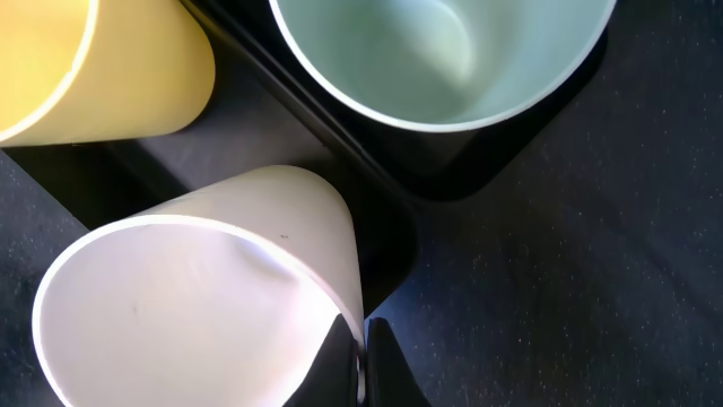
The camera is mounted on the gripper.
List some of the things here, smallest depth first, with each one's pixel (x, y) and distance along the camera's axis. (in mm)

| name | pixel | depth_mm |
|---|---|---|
| yellow cup | [71, 70] | 78 |
| black plastic tray | [429, 166] | 163 |
| black plastic tray | [242, 128] | 164 |

